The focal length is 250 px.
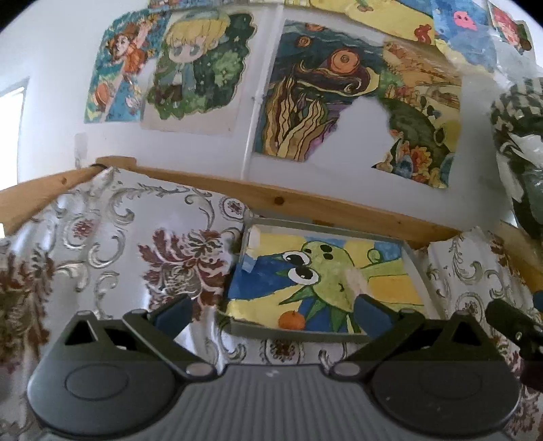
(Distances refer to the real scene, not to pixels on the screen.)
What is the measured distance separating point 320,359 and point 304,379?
0.273 meters

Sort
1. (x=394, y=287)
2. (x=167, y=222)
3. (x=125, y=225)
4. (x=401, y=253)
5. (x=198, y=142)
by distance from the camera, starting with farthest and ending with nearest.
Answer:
(x=198, y=142) → (x=401, y=253) → (x=394, y=287) → (x=167, y=222) → (x=125, y=225)

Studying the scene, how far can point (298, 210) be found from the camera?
1.711 ft

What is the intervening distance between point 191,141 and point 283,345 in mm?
483

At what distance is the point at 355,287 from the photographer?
37.0 centimetres

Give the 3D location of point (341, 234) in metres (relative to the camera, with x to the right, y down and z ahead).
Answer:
(0.140, -0.002, 0.506)

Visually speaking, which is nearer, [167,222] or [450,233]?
[167,222]

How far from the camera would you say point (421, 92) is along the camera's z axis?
1.542 feet

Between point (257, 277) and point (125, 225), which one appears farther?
point (257, 277)

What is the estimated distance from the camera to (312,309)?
36.1 centimetres

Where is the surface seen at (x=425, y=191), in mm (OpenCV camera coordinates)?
(386, -112, 553)

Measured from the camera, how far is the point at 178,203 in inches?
15.43

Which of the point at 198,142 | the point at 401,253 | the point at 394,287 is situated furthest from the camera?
the point at 198,142

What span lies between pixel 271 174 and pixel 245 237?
19.5 cm

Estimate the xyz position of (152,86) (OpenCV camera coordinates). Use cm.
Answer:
(-30.9, -37.8, 50.1)

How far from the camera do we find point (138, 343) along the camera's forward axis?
71mm

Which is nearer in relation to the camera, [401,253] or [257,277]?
[257,277]

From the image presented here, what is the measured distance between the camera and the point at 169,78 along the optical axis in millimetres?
494

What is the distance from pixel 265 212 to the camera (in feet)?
1.718

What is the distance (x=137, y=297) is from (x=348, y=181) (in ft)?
1.614

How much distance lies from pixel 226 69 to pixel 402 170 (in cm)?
48.3

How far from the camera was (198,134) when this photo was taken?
0.540 metres

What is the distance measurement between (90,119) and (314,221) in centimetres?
69.7
